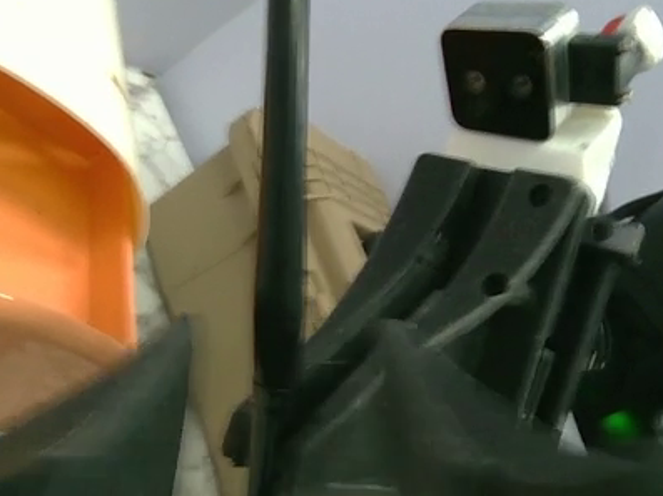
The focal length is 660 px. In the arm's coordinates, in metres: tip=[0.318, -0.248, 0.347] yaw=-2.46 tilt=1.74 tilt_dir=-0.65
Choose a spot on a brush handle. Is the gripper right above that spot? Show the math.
Brush handle: pixel (283, 207)
Where the gripper would land: (286, 333)
Gap right in the picture ≈ -0.023 m
Gap up in the picture ≈ 0.006 m
Picture right, in the arm's axes = (cos(yaw), sin(yaw)) = (cos(-2.46), sin(-2.46)) = (-0.777, -0.630)
Picture up, in the arm's axes = (-sin(yaw), cos(yaw)) = (0.630, -0.777)
Move = gap right * picture right + gap up * picture up = -0.023 * (-0.777, -0.630) + 0.006 * (0.630, -0.777) = (0.022, 0.010) m
Target = tip + move = (0.318, -0.248) + (0.022, 0.010) = (0.340, -0.238) m
Distance to move = sqrt(0.022^2 + 0.010^2) = 0.024 m
Lined up (within 0.02 m)? 0.024 >= 0.02, so no
